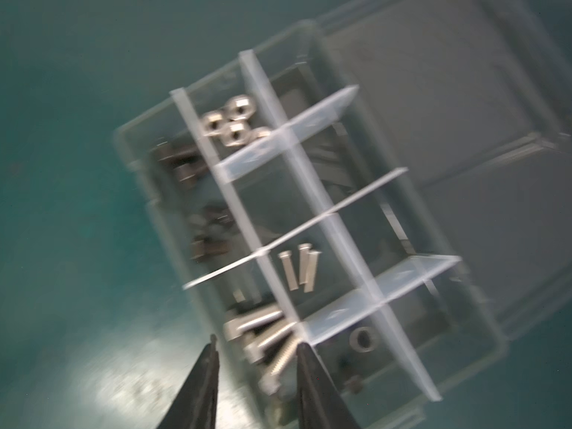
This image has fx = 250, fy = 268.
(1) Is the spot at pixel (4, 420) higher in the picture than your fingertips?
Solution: No
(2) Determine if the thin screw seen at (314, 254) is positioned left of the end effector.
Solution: No
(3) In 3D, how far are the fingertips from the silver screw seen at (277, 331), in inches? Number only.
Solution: 5.6
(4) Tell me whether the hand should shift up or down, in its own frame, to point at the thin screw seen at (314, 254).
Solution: down
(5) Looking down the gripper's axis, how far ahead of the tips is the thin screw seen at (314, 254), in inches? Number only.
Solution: 5.5
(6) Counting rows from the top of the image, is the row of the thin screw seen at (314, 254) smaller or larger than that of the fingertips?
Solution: Smaller
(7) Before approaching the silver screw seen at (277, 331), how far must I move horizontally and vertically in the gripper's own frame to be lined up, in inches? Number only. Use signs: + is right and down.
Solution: (1.0, 4.0)
